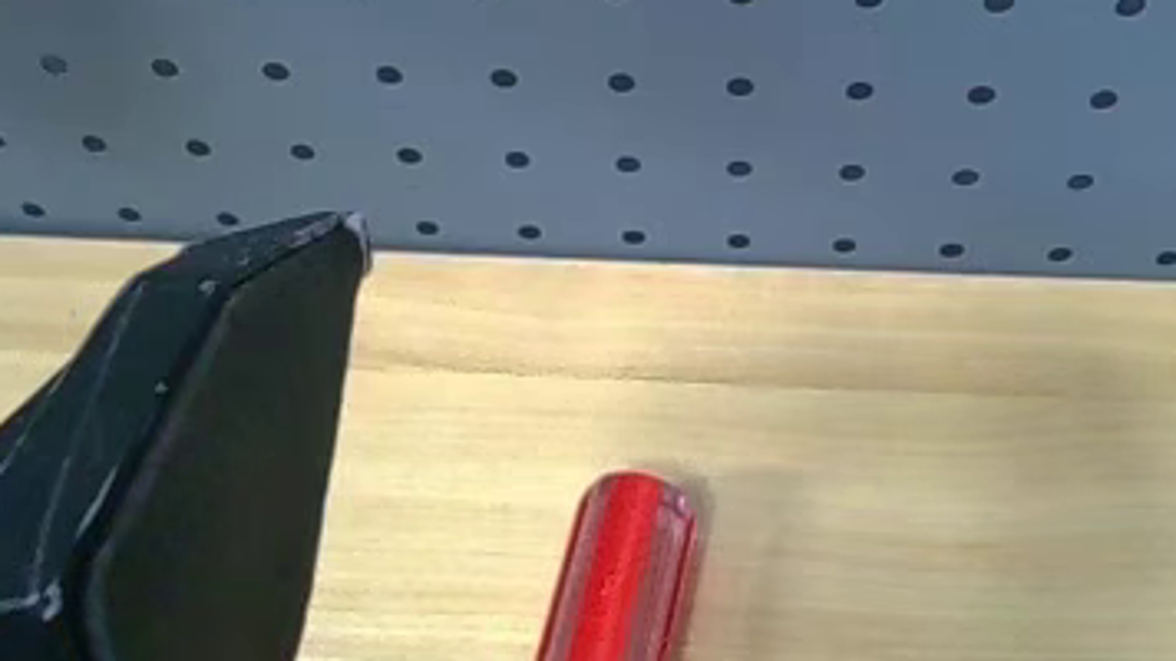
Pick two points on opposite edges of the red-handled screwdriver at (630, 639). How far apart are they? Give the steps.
Actual span ≈ 2.4 cm
Edges: (547, 619), (679, 652)
Apparent span = sqrt((679 - 547)^2 + (652 - 619)^2) = 136 px
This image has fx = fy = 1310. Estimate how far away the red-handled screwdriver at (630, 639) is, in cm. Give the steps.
Depth = focal length * actual span / apparent span = 1310 * 2.4 / 136 = 23.1 cm
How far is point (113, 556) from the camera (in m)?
0.064
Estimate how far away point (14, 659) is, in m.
0.060
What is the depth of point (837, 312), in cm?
28.4
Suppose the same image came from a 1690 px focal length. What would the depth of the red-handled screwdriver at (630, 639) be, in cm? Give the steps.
Depth = focal length * actual span / apparent span = 1690 * 2.4 / 136 = 29.8 cm
